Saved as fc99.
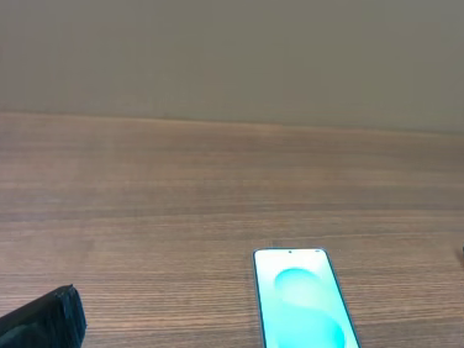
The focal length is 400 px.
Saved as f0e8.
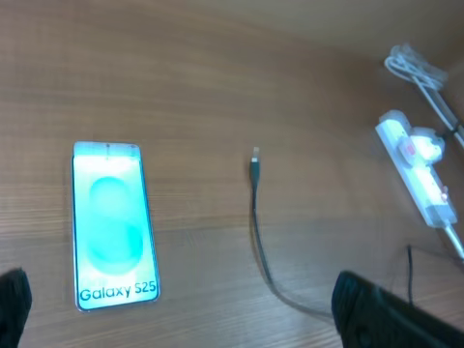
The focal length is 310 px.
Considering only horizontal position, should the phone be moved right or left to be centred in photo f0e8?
Right.
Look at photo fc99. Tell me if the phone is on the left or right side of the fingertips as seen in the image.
Right.
